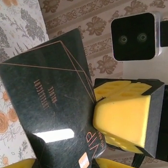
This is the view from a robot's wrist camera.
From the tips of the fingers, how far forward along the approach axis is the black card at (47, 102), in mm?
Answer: 10 millimeters forward.
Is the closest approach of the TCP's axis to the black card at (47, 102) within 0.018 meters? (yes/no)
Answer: No.
